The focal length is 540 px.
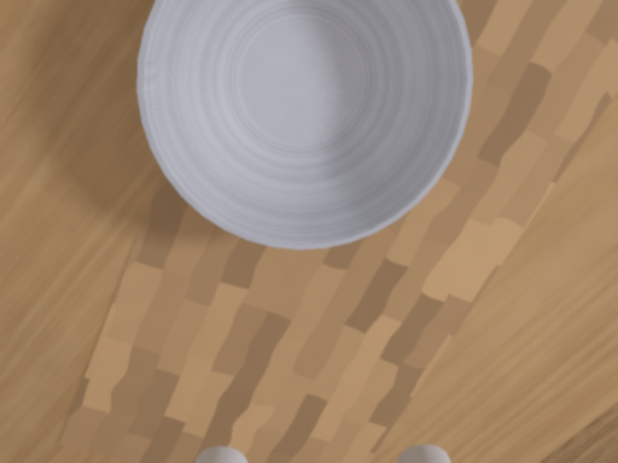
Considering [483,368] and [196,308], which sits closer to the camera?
[196,308]

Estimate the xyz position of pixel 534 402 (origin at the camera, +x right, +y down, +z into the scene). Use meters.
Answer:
(0.181, 0.137, 0.432)

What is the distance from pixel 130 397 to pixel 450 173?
0.275 meters

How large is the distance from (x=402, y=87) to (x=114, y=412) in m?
0.306

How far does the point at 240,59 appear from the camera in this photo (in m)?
0.296

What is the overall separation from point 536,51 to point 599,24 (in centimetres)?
3.8

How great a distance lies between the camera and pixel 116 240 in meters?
0.340

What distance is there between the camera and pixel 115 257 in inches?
13.57

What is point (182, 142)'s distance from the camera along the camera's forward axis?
0.928 feet

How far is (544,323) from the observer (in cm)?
40.0

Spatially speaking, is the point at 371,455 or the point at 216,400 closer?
the point at 216,400

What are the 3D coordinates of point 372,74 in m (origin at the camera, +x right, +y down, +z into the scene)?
(0.036, -0.090, 0.305)

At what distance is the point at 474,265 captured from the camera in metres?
0.371

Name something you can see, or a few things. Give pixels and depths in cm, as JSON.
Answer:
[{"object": "bowl", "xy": [304, 110], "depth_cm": 31.1}]

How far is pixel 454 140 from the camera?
10.89 inches

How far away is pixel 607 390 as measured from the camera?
434 mm

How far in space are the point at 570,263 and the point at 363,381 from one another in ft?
0.563

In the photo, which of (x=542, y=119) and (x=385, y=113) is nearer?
(x=385, y=113)
